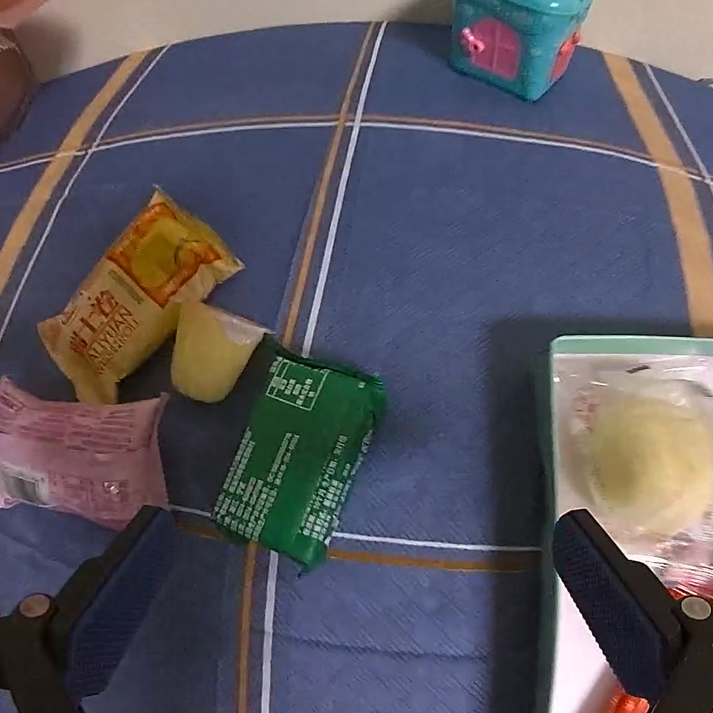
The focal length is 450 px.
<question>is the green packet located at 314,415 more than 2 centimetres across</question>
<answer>Yes.</answer>
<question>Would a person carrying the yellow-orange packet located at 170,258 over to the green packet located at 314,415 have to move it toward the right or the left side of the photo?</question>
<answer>Right.</answer>
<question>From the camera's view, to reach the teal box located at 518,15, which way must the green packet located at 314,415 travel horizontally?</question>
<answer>Right.</answer>
